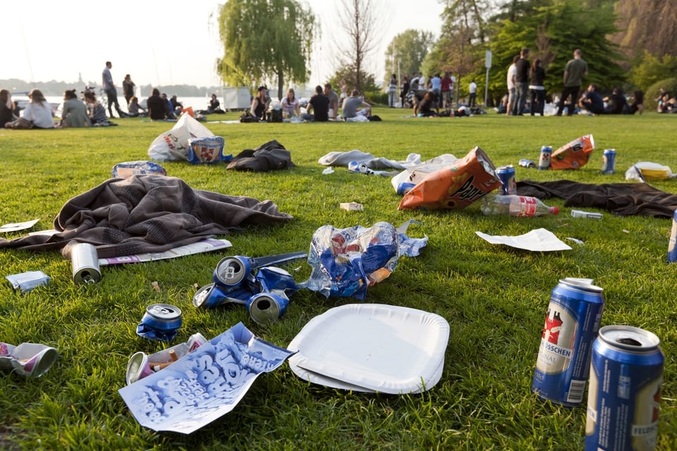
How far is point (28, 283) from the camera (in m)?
2.23
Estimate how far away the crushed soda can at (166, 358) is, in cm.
156.9
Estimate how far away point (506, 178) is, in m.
3.74
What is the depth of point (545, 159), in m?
5.51
